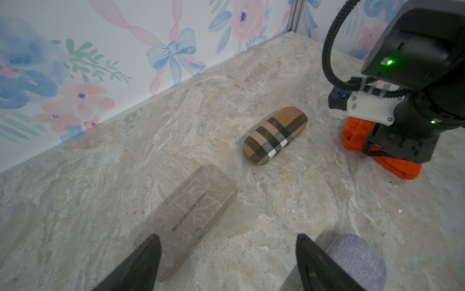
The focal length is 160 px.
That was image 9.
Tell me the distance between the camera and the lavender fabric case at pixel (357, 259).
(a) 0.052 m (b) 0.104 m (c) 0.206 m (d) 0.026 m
(c) 0.206 m

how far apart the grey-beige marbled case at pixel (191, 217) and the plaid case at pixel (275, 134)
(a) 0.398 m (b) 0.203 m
(b) 0.203 m

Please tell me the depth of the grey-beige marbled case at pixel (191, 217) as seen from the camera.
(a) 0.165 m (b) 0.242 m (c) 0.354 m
(b) 0.242 m

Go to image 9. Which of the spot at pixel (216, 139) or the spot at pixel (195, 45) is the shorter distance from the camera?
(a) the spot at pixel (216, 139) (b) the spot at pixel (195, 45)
(a) the spot at pixel (216, 139)

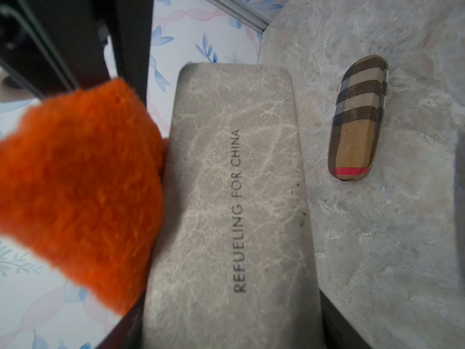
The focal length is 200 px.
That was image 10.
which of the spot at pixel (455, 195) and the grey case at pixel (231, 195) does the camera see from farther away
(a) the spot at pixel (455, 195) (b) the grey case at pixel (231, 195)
(a) the spot at pixel (455, 195)

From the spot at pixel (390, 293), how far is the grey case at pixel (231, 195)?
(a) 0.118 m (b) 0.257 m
(b) 0.257 m

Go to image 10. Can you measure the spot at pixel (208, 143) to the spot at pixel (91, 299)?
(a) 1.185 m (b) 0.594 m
(b) 0.594 m

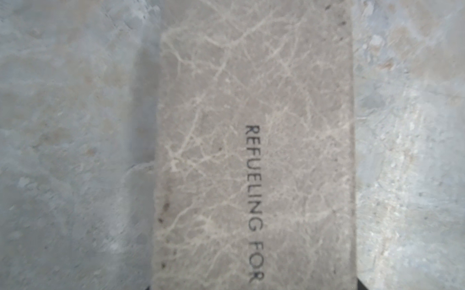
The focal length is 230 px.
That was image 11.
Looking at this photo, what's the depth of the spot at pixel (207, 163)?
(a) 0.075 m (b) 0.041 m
(a) 0.075 m

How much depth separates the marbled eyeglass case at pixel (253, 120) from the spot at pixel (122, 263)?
0.036 m

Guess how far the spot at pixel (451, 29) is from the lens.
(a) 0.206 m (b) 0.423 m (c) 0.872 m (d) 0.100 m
(d) 0.100 m

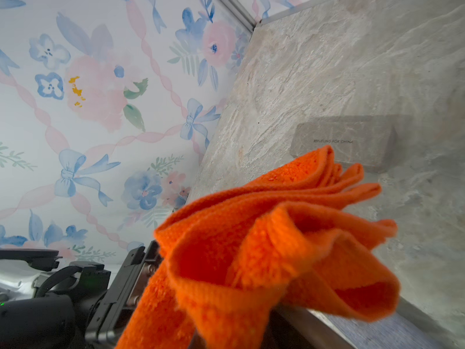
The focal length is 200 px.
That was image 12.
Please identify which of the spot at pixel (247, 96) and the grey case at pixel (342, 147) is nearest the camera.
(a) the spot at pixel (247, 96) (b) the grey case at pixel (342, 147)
(b) the grey case at pixel (342, 147)

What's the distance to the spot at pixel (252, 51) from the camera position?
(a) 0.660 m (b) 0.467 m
(a) 0.660 m

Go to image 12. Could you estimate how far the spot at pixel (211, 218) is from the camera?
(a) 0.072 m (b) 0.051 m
(a) 0.072 m

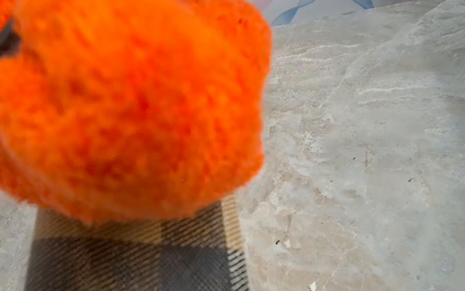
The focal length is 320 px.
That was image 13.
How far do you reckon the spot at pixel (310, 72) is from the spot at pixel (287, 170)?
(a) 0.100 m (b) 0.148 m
(b) 0.148 m

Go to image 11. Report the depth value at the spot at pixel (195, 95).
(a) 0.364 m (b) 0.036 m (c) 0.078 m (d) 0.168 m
(c) 0.078 m

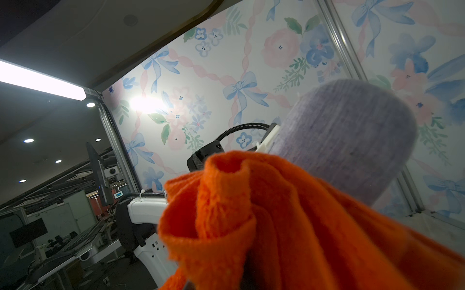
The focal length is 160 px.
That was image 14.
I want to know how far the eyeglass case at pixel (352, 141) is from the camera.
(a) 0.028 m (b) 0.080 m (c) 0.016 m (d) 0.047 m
(b) 0.080 m

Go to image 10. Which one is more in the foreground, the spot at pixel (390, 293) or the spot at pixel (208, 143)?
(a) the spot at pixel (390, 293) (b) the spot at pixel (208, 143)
(b) the spot at pixel (208, 143)

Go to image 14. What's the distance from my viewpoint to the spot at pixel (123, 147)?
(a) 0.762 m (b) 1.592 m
(a) 0.762 m

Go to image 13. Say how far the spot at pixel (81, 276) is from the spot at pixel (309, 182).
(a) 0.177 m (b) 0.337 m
(b) 0.337 m

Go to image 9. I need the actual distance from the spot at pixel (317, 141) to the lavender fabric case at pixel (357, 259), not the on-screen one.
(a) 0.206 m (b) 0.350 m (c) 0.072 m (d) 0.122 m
(a) 0.206 m

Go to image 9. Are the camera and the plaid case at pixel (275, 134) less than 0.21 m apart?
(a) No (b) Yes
(a) No

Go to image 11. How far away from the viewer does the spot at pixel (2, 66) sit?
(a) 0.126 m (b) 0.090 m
(a) 0.126 m

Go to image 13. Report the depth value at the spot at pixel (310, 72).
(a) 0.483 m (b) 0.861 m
(a) 0.483 m

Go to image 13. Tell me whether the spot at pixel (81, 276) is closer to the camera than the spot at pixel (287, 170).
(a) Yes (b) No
(a) Yes

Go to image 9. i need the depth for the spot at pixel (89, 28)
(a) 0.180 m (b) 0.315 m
(b) 0.315 m

